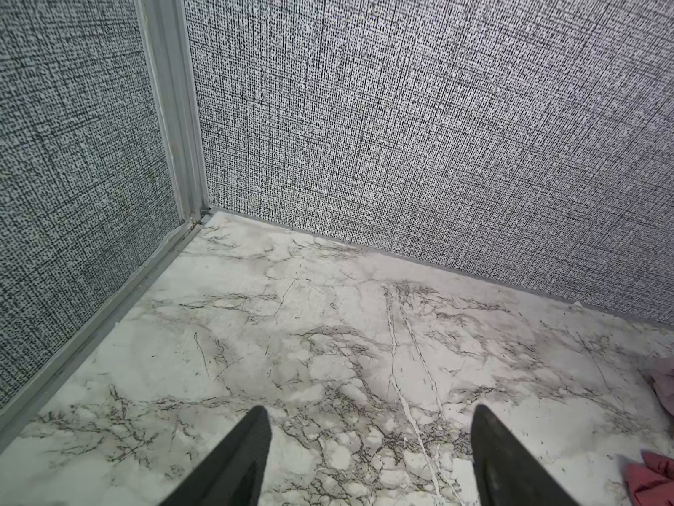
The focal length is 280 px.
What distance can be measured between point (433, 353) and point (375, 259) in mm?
195

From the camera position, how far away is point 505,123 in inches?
16.67

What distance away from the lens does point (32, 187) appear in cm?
32.5

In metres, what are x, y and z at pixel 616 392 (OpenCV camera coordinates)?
(0.451, 0.211, 0.404)

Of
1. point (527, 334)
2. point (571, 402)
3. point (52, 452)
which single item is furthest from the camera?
point (527, 334)

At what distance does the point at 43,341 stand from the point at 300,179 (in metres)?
0.395

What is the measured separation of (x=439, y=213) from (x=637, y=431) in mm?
431

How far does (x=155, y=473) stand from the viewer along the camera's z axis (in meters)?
0.272

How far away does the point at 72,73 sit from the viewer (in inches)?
13.36

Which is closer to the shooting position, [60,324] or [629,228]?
[60,324]

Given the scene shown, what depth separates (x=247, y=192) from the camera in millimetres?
570

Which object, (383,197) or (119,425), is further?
(383,197)

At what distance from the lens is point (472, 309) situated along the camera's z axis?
19.00 inches

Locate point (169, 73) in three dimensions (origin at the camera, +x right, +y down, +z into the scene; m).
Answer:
(-0.238, -0.243, 0.445)

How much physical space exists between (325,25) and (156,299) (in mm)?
412

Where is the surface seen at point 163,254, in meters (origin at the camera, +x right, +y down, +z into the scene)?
(-0.287, 0.003, 0.510)

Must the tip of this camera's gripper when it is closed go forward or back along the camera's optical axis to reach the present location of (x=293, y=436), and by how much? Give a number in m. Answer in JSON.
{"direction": "forward", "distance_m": 0.214}

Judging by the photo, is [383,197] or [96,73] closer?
[96,73]

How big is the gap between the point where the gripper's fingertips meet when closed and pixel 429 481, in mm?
281

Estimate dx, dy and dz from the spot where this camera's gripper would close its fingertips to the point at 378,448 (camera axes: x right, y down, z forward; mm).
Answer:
(38, 151, 216)

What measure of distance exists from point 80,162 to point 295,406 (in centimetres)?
36.6

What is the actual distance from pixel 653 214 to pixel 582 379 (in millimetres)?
320

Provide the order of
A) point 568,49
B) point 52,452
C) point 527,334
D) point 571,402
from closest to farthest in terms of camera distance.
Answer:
point 52,452
point 568,49
point 571,402
point 527,334

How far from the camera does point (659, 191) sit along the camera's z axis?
0.434 metres

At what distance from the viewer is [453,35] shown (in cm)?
37.3

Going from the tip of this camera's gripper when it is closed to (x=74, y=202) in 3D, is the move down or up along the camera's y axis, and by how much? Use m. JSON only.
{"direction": "up", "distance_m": 0.108}

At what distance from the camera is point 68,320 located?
39.4 centimetres
